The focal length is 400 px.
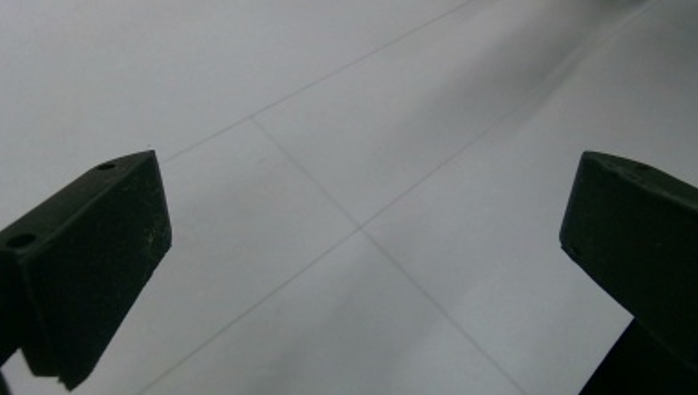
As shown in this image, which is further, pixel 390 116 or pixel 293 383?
pixel 390 116

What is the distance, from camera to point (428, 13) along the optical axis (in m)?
0.29

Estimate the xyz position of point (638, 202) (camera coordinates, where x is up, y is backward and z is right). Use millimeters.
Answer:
(-1, -71, 51)

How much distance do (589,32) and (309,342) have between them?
29.4 centimetres

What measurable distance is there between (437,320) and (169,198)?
0.14m

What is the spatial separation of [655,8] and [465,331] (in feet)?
1.04

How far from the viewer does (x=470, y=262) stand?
185 mm

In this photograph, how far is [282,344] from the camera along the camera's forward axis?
15.9cm

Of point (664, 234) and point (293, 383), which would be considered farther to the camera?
point (293, 383)

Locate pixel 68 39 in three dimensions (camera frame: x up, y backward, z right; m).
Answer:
(0.103, -0.252, -0.183)

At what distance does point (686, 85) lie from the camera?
0.27m

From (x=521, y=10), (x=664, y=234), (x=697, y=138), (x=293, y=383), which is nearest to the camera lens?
(x=664, y=234)

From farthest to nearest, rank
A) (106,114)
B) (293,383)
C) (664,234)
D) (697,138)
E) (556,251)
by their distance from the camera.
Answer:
(697,138)
(106,114)
(556,251)
(293,383)
(664,234)

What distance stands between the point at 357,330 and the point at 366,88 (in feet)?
0.48

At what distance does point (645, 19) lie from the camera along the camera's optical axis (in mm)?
306

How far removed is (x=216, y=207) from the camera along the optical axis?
0.629 feet

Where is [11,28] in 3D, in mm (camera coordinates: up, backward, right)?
(111, -254, -222)

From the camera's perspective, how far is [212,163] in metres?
0.21

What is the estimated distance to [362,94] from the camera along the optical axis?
0.24 meters

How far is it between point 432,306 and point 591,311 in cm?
7.1

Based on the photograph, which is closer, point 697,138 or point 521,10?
point 697,138

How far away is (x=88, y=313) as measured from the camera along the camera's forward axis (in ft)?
0.21

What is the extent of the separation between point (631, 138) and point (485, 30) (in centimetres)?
12.0
